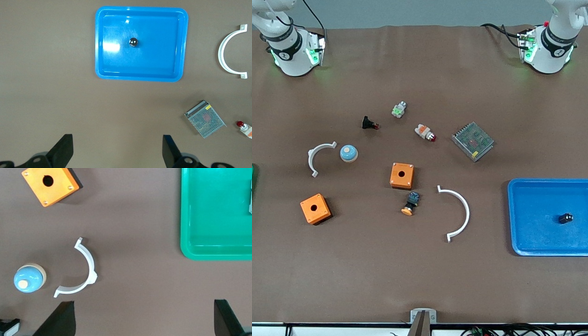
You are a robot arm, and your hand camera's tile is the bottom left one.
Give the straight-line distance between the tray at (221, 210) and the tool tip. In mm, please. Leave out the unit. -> 414
